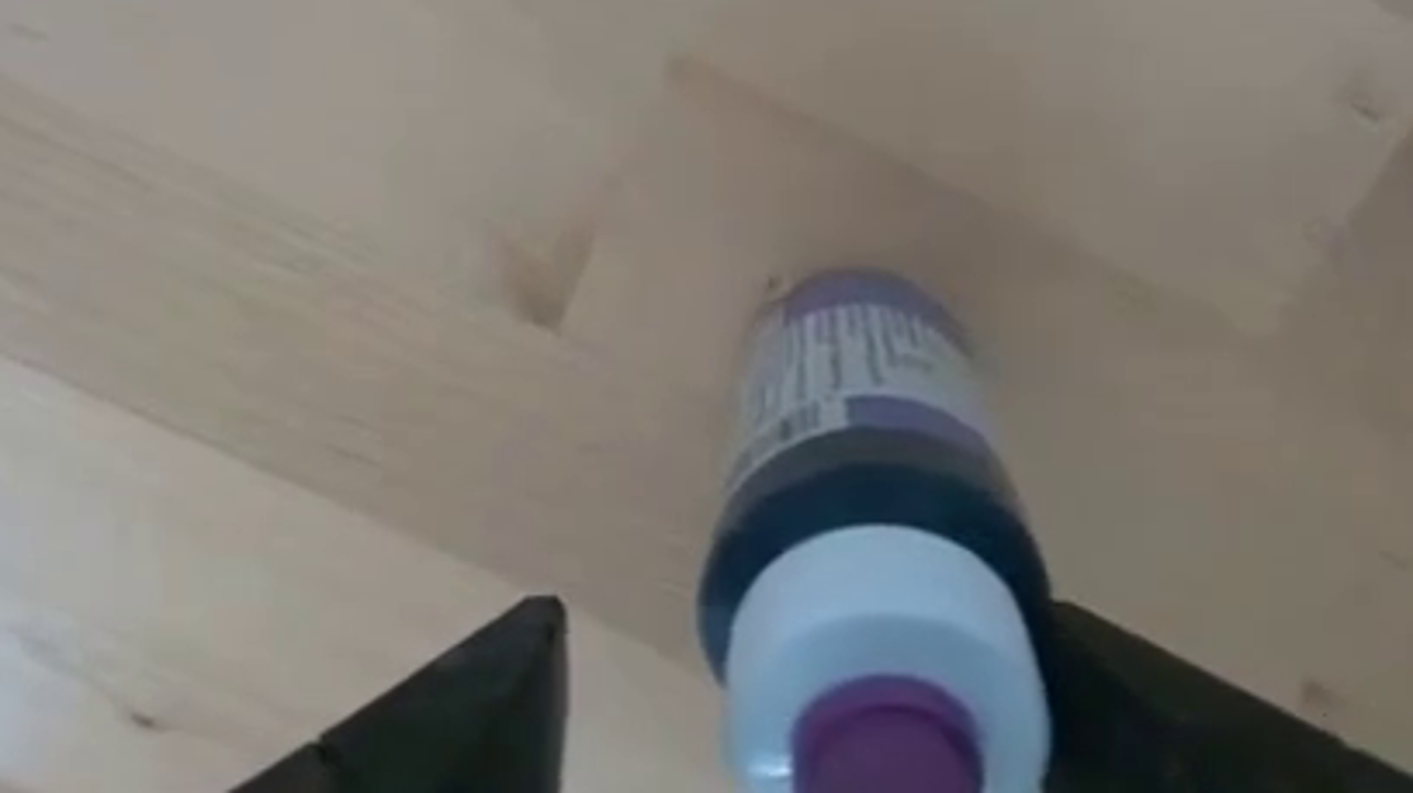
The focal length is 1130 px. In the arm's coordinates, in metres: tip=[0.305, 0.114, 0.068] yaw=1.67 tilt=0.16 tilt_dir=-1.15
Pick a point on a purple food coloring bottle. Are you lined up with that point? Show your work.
Purple food coloring bottle: at (871, 524)
Going straight down, the gripper lands at: (822, 649)
Error right in the image ~ 0.005 m
Error up in the image ~ 0.016 m
Image right, in the arm's axes = (cos(yaw), sin(yaw)) = (cos(1.67), sin(1.67)) = (-0.099, 0.995)
Image up, in the arm's axes = (-sin(yaw), cos(yaw)) = (-0.995, -0.099)
Move = error right * image right + error up * image up = 0.005 * (-0.099, 0.995) + 0.016 * (-0.995, -0.099) = (-0.016, 0.003) m
Goal = tip + move = (0.305, 0.114) + (-0.016, 0.003) = (0.289, 0.117) m
Distance to move = sqrt((-0.016)**2 + 0.003**2) = 0.016 m
Lined up (within 0.02 m)? 0.016 < 0.02, so yes
